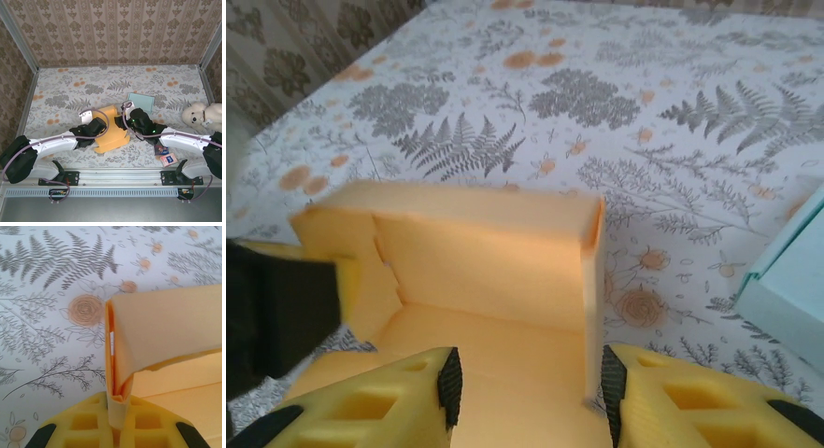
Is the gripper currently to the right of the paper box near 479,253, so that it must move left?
yes
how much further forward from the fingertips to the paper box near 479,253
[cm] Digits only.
10.3
